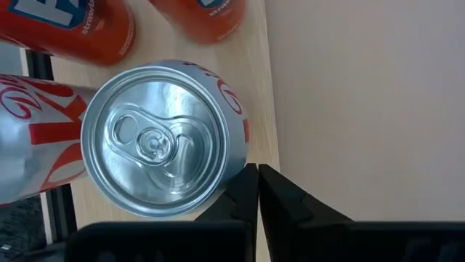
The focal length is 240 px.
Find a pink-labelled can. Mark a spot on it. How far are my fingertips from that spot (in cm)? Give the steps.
Where the fingertips would meet: at (256, 174), depth ~ 11.0 cm
Pink-labelled can: at (42, 105), depth ~ 11.3 cm
Forward = object depth - fingertip depth = 11.3 - 11.0 = 0.3 cm
Right of the fingertips ~ -10.3 cm
Down from the fingertips ~ -3.3 cm
Total distance = sqrt(forward**2 + right**2 + down**2) = sqrt(0.3**2 + (-10.3)**2 + (-3.3)**2) = 10.8 cm
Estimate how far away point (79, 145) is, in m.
0.130
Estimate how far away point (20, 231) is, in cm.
56.4
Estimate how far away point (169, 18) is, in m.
0.144
